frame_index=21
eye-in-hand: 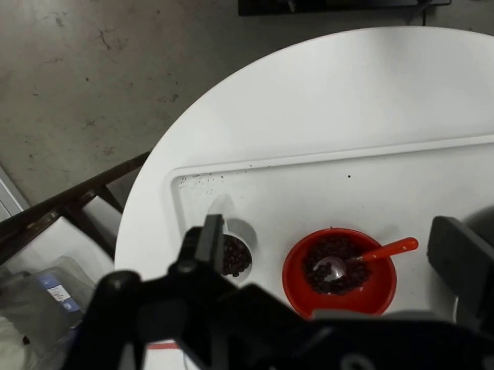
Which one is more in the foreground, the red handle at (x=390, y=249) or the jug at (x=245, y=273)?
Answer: the red handle
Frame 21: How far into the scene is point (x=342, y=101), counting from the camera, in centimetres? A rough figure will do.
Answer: 55 centimetres
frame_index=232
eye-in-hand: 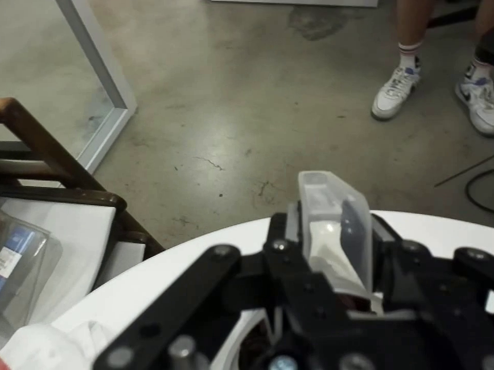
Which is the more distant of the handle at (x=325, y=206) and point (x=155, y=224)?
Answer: point (x=155, y=224)
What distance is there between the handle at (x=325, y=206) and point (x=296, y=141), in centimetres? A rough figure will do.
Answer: 145 centimetres
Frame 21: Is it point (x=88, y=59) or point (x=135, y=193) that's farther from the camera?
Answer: point (x=88, y=59)
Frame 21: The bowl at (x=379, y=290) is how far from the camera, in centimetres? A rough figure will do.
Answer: 57 centimetres
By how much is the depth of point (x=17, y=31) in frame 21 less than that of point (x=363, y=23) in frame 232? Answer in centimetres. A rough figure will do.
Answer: 62 centimetres
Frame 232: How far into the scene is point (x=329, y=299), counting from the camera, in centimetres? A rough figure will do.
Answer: 9 centimetres
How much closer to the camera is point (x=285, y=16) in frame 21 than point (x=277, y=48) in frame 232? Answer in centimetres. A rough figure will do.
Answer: 84 centimetres
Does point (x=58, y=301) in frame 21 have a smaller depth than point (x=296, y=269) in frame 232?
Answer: no
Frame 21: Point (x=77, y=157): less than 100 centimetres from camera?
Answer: no
